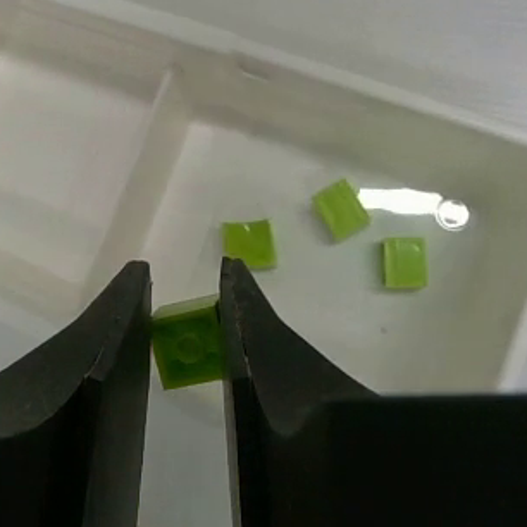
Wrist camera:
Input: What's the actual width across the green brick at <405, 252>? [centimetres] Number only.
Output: 1.3
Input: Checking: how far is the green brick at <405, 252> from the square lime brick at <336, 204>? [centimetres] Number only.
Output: 2.6
